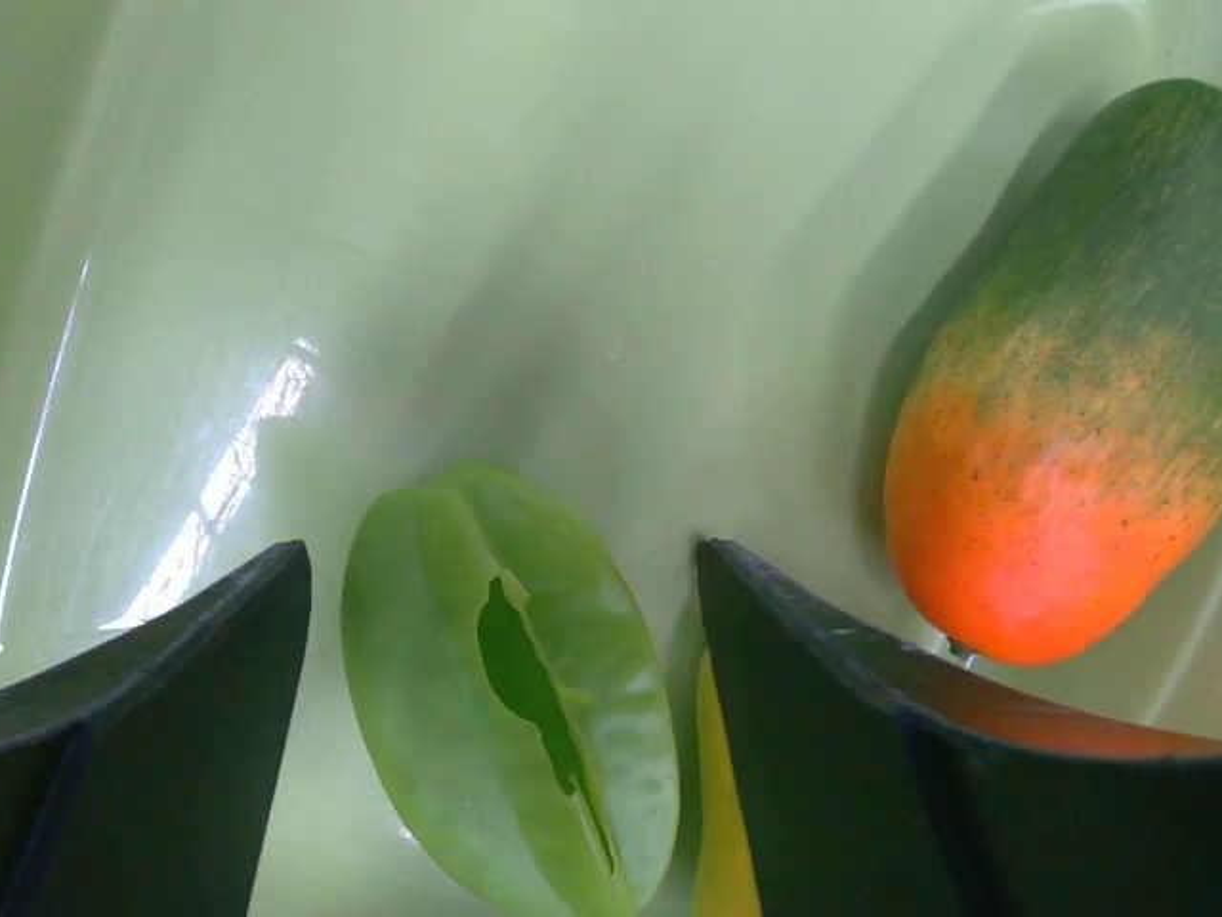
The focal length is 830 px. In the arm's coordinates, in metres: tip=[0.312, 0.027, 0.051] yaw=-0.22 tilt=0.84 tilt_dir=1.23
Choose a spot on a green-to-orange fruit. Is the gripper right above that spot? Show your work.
Green-to-orange fruit: at (1091, 402)
Where the gripper would land: (506, 563)
Offset right in the image ≈ 0.105 m
Offset up in the image ≈ 0.030 m
Image right, in the arm's axes = (cos(yaw), sin(yaw)) = (cos(-0.22), sin(-0.22)) = (0.976, -0.218)
Image up, in the arm's axes = (-sin(yaw), cos(yaw)) = (0.218, 0.976)
Move = offset right × image right + offset up × image up = 0.105 × (0.976, -0.218) + 0.030 × (0.218, 0.976) = (0.109, 0.006) m
Target = tip + move = (0.312, 0.027) + (0.109, 0.006) = (0.421, 0.033) m
Length of the move = √(0.109² + 0.006²) = 0.109 m
Lined up (within 0.02 m)? 0.109 ≥ 0.02, so no
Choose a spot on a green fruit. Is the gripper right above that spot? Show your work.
Green fruit: at (506, 688)
Where the gripper would land: (506, 563)
Offset right in the image ≈ -0.001 m
Offset up in the image ≈ -0.017 m
Image right, in the arm's axes = (cos(yaw), sin(yaw)) = (cos(-0.22), sin(-0.22)) = (0.976, -0.218)
Image up, in the arm's axes = (-sin(yaw), cos(yaw)) = (0.218, 0.976)
Move = offset right × image right + offset up × image up = -0.001 × (0.976, -0.218) + (-0.017) × (0.218, 0.976) = (-0.005, -0.016) m
Target = tip + move = (0.312, 0.027) + (-0.005, -0.016) = (0.307, 0.011) m
Length of the move = √((-0.005)² + (-0.016)²) = 0.017 m
Lined up (within 0.02 m)? 0.017 < 0.02, so yes
